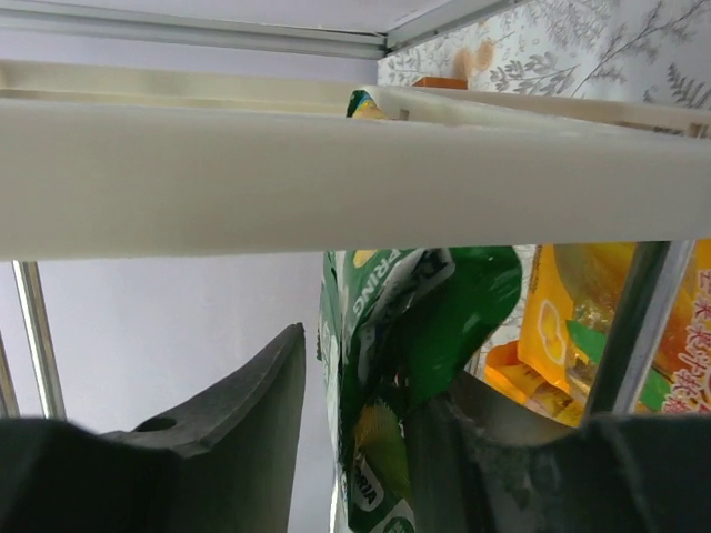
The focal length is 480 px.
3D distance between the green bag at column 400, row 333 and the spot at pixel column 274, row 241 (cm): 4.5
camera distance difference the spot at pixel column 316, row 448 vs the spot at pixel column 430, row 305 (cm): 79.9
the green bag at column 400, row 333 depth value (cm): 9.9
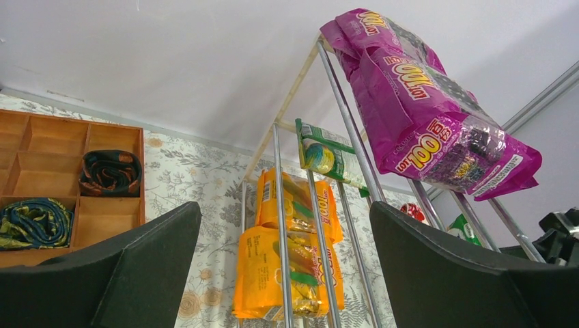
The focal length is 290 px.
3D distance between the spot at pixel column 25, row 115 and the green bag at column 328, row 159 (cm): 51.3
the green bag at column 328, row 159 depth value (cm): 46.8
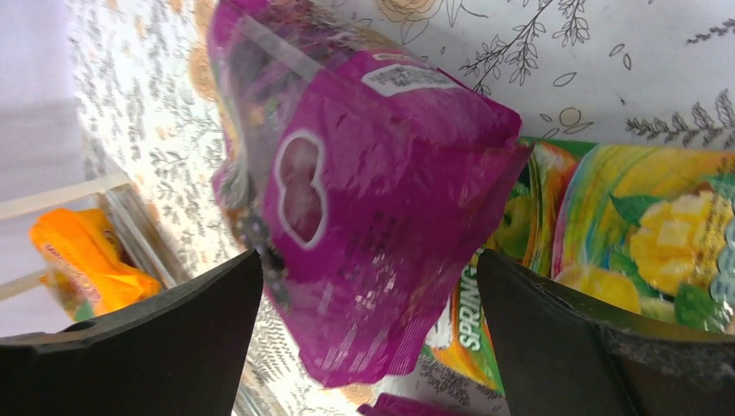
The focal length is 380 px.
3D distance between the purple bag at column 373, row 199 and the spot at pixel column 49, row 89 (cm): 54.1
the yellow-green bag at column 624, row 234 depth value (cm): 11.9
